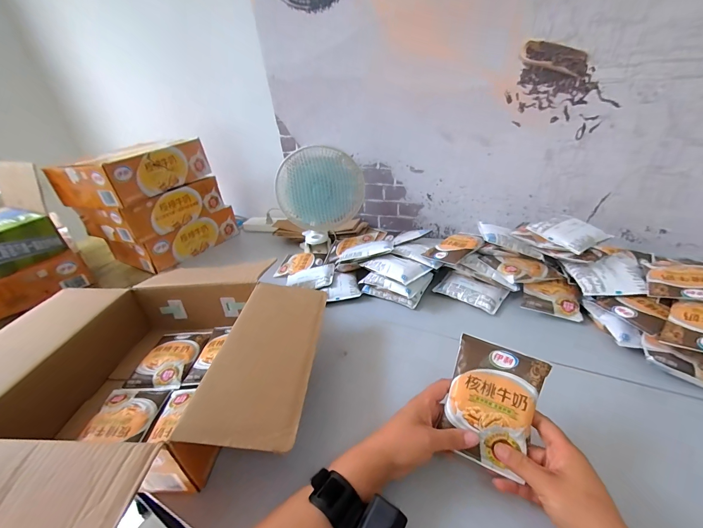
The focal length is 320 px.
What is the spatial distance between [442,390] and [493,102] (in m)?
0.637

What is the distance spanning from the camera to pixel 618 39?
57.3 cm

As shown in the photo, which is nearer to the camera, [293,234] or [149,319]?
[149,319]

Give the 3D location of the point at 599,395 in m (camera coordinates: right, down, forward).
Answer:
(0.350, 0.186, 0.449)

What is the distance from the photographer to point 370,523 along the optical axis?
293 millimetres

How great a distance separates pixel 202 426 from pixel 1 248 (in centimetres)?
84.6

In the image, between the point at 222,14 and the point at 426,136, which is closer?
the point at 426,136

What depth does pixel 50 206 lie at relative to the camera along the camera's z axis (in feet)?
2.930

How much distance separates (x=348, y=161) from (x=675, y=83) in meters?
0.622

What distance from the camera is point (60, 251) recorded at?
0.906 metres

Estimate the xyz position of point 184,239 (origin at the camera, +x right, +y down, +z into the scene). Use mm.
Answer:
(-512, -76, 975)

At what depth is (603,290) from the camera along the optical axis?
52.9 centimetres

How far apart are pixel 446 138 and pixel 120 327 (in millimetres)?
823

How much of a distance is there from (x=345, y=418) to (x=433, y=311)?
277mm

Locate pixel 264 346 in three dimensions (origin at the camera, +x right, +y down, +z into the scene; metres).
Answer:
(-0.127, 0.121, 0.464)

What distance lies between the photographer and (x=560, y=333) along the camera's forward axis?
1.767 feet

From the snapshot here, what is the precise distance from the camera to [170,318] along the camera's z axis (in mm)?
660

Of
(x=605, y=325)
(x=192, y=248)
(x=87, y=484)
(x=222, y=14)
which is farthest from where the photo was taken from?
(x=222, y=14)

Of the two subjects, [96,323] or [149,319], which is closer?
[96,323]

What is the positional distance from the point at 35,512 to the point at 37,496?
0.016 metres

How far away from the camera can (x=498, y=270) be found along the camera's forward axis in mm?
601

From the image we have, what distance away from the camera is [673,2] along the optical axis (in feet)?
1.712

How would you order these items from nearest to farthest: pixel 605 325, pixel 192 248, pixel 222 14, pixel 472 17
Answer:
pixel 605 325, pixel 472 17, pixel 192 248, pixel 222 14
